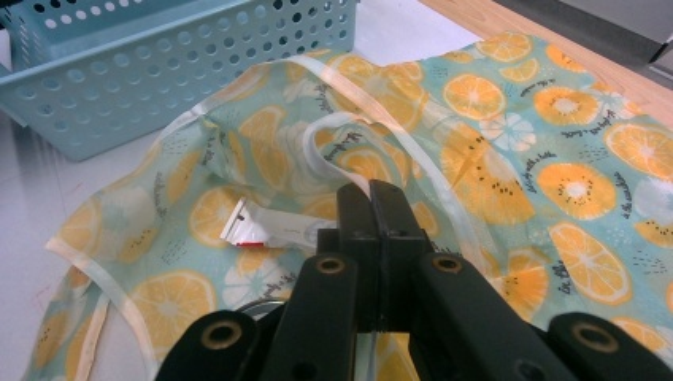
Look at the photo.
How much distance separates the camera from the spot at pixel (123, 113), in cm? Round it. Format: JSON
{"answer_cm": 26}

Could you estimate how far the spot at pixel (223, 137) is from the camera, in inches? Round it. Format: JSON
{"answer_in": 8}

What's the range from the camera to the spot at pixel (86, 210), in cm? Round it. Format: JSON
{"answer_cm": 21}

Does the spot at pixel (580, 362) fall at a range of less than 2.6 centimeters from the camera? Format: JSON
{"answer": false}

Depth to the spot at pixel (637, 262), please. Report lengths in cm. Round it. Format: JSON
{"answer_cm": 21}

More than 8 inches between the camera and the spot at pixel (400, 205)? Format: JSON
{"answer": false}

